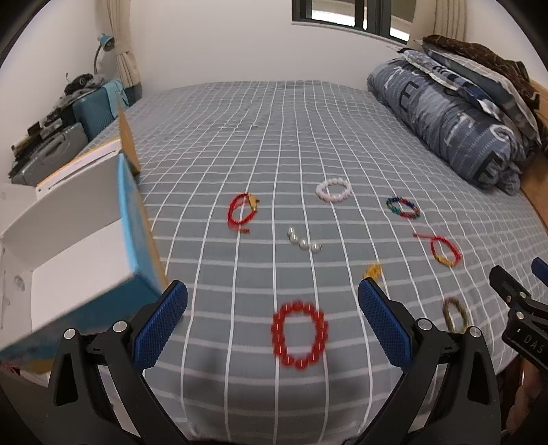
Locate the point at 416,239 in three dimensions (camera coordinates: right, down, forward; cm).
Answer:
(24.5, 2.5, 29.7)

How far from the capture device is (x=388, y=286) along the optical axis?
24.3 cm

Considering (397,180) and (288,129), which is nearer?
(397,180)

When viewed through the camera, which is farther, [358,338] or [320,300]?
[320,300]

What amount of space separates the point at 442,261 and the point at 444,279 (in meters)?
0.04

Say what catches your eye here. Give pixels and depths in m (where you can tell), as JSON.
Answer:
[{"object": "white bead bracelet", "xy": [334, 190]}, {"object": "grey checked bed sheet", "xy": [274, 137], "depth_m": 0.570}, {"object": "multicoloured bracelet", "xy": [403, 207]}, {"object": "red bead bracelet", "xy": [300, 334]}, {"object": "gold tube", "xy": [444, 252], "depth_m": 0.275}, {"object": "red cord bracelet", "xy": [241, 213]}]

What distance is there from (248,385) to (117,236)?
30.2 centimetres

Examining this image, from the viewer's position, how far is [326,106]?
2.622ft

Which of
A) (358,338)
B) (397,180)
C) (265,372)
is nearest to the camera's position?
(265,372)

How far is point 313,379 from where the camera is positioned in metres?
0.17

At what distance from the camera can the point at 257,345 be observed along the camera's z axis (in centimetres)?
19.4

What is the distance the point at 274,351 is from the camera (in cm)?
18.6

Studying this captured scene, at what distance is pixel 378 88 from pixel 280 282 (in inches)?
45.24

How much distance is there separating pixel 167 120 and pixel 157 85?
0.58 meters

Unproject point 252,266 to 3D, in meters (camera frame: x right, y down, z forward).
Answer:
(-0.025, 0.054, 0.266)

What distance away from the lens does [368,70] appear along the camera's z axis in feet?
2.89

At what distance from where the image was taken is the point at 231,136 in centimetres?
57.8

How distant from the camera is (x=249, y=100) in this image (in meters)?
0.84
